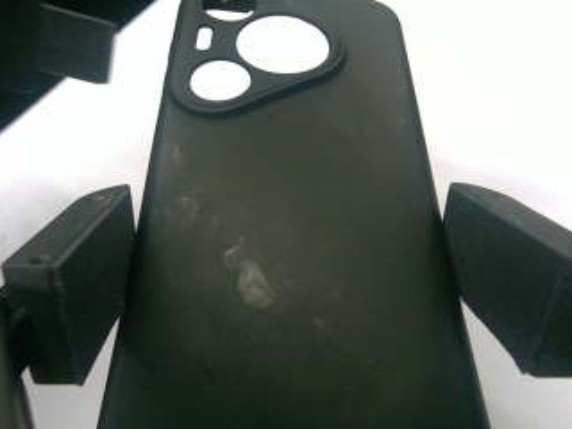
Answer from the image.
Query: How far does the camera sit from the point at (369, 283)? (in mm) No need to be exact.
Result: Roughly 90 mm.
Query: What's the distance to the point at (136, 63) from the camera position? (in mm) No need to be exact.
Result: Close to 378 mm.
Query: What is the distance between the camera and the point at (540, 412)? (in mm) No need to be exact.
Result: The point at (540, 412) sits about 133 mm away.
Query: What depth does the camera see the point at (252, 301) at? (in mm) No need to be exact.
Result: Estimated at 86 mm.
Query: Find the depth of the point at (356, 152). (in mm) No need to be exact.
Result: 106 mm from the camera.
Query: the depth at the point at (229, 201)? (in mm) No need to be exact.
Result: Somewhere near 96 mm.
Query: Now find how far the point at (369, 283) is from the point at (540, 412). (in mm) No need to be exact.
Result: 93 mm
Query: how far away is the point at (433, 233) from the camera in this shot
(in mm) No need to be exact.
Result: Roughly 98 mm.
